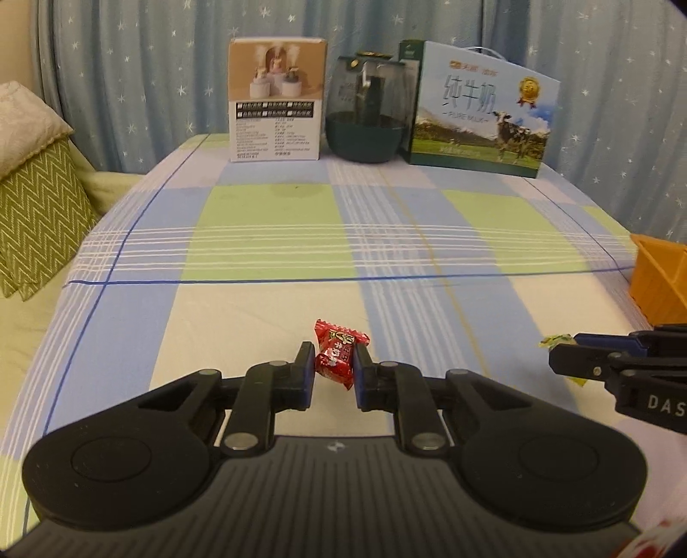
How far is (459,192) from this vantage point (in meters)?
0.411

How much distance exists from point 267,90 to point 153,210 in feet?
0.720

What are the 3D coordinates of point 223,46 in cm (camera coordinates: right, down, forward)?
(-29.0, -57.9, 64.2)

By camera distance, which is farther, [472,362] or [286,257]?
[286,257]

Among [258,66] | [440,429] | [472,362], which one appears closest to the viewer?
[440,429]

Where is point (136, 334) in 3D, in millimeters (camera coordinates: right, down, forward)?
(-145, 46, 199)

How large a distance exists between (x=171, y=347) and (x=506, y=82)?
0.559 m

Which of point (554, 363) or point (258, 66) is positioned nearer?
point (554, 363)

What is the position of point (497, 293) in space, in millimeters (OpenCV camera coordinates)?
(144, 19, 259)

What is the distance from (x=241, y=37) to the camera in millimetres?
620

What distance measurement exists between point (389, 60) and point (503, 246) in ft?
0.973

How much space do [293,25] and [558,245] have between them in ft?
2.313

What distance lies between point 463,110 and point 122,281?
499 mm

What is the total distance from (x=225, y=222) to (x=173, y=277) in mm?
88

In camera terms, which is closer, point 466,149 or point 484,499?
point 484,499

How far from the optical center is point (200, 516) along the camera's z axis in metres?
0.038

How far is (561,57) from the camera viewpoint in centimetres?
48.8

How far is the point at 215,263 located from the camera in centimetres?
26.4

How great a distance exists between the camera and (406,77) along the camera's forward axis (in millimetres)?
429

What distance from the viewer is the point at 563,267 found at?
29.7cm

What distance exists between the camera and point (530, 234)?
13.52 inches

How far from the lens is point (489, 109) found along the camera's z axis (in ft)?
1.393

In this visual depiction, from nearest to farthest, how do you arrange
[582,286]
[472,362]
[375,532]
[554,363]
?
1. [375,532]
2. [554,363]
3. [472,362]
4. [582,286]
